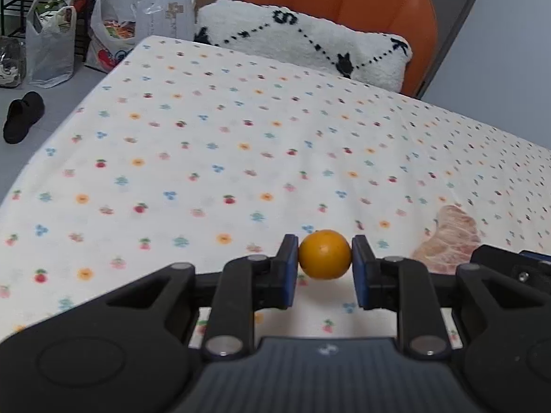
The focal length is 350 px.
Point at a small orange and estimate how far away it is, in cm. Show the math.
Pixel: (324, 257)
Edge pixels: (324, 229), (324, 279)
Apparent size = 279 - 229 = 50 px
True size ≈ 2.1 cm
Depth = focal length × true size / apparent size = 350 × 2.1 / 50 = 14.7 cm
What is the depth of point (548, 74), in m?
1.146
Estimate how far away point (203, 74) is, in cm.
31.1
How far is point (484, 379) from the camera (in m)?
0.047
